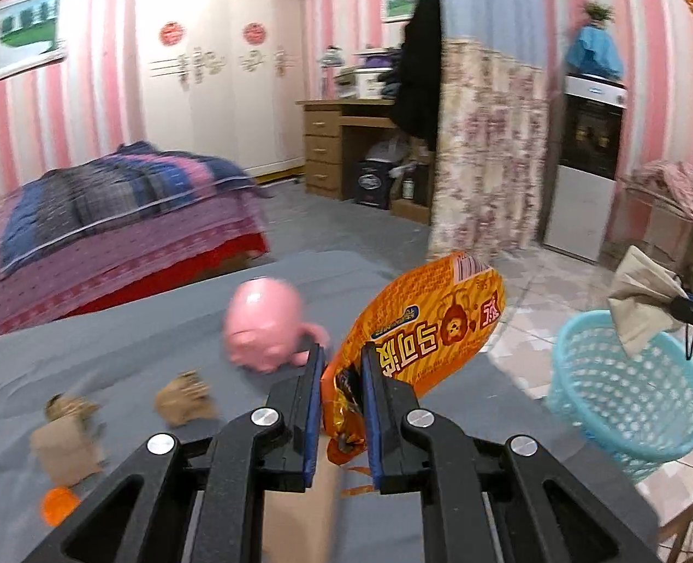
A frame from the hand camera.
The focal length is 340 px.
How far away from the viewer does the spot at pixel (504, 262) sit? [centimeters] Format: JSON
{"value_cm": 158.5}
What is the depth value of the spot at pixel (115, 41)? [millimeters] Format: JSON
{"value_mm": 1799}
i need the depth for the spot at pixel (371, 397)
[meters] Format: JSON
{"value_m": 0.089}
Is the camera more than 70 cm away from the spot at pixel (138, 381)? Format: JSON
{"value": false}
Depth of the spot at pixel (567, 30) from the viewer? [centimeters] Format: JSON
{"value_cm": 128.8}
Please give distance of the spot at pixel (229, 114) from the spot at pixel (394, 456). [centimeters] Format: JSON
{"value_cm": 287.7}
